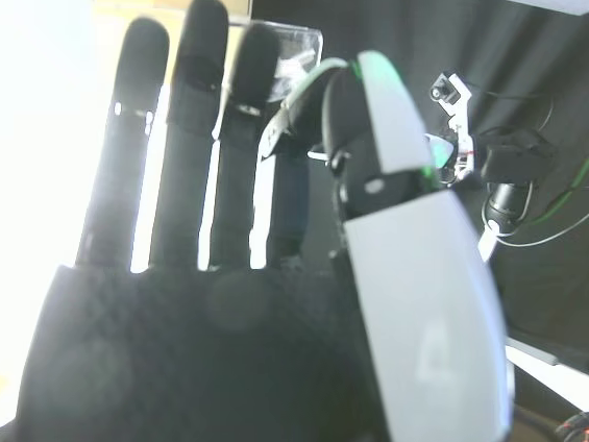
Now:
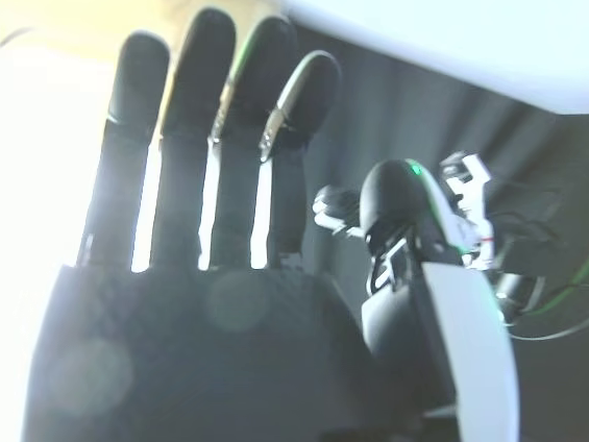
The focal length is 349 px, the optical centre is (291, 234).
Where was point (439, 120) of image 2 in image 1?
[453, 39]
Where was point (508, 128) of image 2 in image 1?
[525, 39]
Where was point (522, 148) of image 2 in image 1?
[542, 58]
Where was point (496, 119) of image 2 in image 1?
[512, 30]
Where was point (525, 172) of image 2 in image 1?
[547, 84]
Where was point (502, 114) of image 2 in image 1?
[519, 24]
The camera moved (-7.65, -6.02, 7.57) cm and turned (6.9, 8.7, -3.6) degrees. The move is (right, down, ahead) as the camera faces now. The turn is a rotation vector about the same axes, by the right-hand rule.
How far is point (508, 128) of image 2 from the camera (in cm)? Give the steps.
Match in image 1: (525, 39)
Lens distortion: too large to triangulate
Depth ≈ 76.5 cm
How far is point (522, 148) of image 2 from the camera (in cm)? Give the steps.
Match in image 1: (542, 58)
Lens distortion: too large to triangulate
Depth ≈ 76.9 cm
